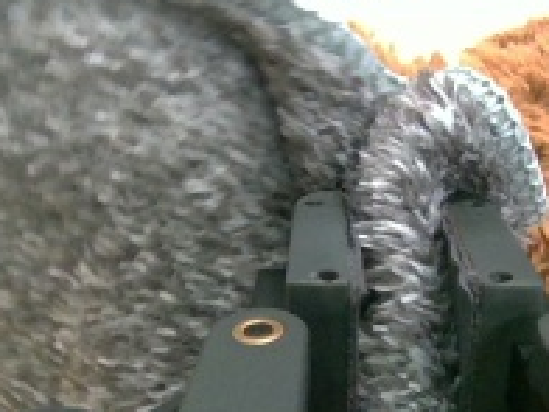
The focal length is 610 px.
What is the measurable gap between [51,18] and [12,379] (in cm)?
6.1

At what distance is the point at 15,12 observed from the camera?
100 mm

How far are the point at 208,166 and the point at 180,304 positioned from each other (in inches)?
0.96

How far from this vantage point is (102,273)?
0.355ft

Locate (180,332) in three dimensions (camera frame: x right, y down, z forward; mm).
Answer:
(-16, 22, 108)

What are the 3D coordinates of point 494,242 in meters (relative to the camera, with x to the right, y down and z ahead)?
(0.033, 0.005, 0.088)

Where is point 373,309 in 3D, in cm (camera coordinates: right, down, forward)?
(1.5, 1.6, 9.0)

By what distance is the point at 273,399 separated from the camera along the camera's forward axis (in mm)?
61

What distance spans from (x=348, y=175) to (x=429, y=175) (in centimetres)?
1.4

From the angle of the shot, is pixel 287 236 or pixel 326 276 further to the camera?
pixel 287 236

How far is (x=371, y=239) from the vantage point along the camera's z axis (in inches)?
3.74

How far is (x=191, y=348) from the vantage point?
0.354ft

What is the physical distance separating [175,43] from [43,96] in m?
0.02

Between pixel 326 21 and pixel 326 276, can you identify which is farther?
pixel 326 21

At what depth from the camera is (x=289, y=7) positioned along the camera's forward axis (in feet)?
0.33

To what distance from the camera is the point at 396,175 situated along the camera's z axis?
0.10 metres

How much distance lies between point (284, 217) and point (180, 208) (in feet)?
0.06

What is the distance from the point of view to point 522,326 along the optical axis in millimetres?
77

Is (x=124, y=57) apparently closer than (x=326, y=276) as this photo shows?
No

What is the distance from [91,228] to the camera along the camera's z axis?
10.7 centimetres

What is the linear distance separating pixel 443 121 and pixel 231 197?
0.126ft
